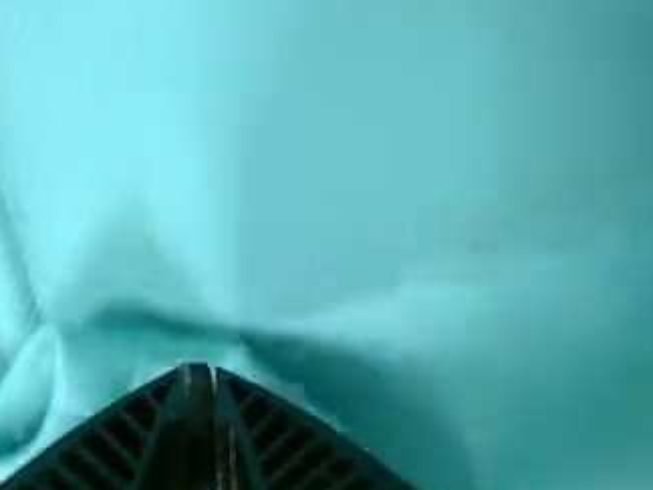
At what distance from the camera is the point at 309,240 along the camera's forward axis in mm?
132

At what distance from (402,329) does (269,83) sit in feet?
0.14

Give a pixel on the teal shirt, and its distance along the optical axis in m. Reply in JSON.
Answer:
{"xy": [432, 73], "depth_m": 0.122}

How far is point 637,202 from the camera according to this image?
0.433 ft

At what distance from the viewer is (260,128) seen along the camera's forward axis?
124 mm

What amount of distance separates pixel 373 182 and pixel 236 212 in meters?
0.02

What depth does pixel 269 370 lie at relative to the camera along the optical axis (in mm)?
143

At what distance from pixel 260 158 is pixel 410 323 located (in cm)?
3.5

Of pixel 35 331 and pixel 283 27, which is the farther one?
pixel 35 331

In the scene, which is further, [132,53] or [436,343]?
[436,343]

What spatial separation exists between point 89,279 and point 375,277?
1.71 inches

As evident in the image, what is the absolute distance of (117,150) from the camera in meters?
0.13

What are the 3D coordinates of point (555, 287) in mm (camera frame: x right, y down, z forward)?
(33, 6, 137)

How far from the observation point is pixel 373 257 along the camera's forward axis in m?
0.13

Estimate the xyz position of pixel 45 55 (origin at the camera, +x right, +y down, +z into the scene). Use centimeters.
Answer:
(-3.7, -2.5, 12.0)

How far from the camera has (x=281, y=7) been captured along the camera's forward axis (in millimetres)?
118

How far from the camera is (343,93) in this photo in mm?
122
